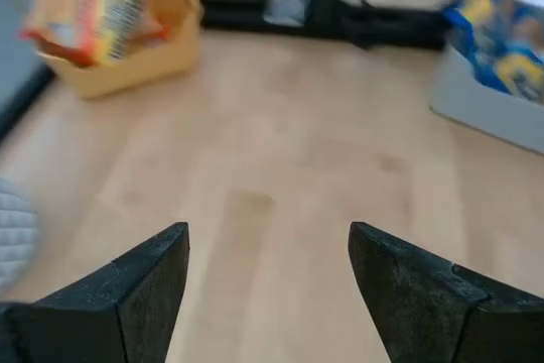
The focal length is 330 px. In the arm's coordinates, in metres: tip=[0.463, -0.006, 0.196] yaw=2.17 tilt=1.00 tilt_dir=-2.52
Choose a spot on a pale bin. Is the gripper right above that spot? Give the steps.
Pale bin: pixel (492, 101)
Spot straight below the gripper: (266, 352)
Offset right in the picture ≈ 0.245 m
Offset up in the picture ≈ 0.222 m
Picture right, in the arm's axes = (cos(yaw), sin(yaw)) = (cos(2.17), sin(2.17)) = (-0.564, 0.826)
Picture up, in the arm's axes = (-sin(yaw), cos(yaw)) = (-0.826, -0.564)
Move = offset right × picture right + offset up × picture up = 0.245 × (-0.564, 0.826) + 0.222 × (-0.826, -0.564) = (-0.322, 0.077) m
New position = tip + move = (0.463, -0.006) + (-0.322, 0.077) = (0.141, 0.071) m
Distance to move = √((-0.322)² + 0.077²) = 0.331 m
Lined up (within 0.02 m)? 0.331 ≥ 0.02, so no
